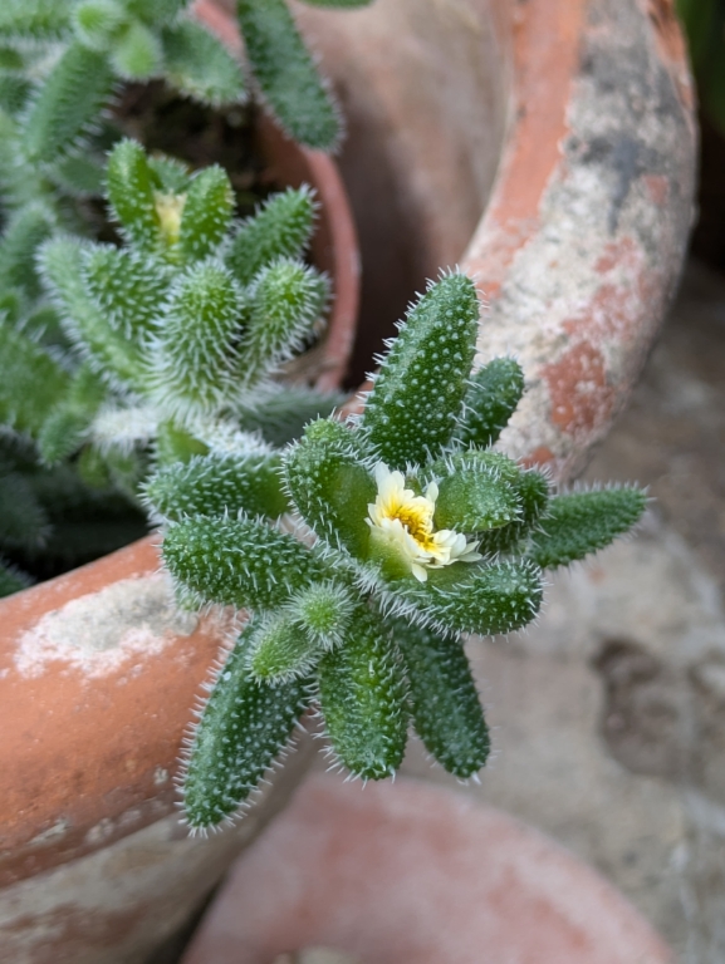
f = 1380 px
1. Which has the bigger maximum extent, the plant rosette near (372, 564) or the yellow flower near (414, 526)?
The plant rosette
2. Can you estimate how wide the green fleshy leaf near (236, 737) actually is?
0.4 inches
3. how far the green fleshy leaf near (236, 737) from the yellow flower near (414, 526)
1.2 inches
